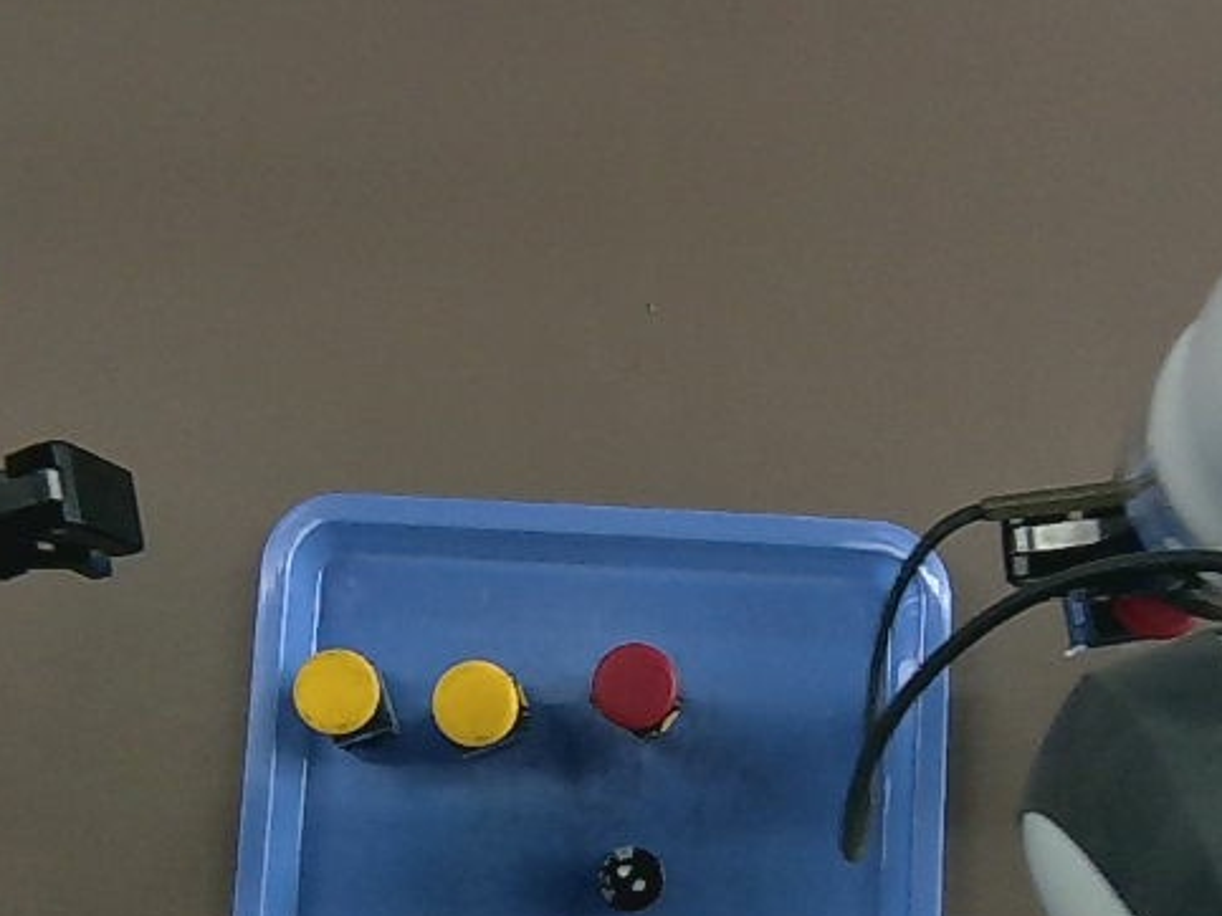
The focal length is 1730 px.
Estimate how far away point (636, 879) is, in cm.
80.5
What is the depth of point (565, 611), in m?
0.861
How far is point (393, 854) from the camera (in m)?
0.848
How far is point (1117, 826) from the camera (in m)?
0.373
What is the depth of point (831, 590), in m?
0.860
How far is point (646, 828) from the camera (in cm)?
83.7
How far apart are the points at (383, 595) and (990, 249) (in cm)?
35.5
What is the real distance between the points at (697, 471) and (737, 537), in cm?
5.0
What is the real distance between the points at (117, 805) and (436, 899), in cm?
16.4
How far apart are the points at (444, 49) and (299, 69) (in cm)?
7.5
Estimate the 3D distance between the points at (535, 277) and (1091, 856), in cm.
58.3
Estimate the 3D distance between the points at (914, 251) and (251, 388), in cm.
34.4
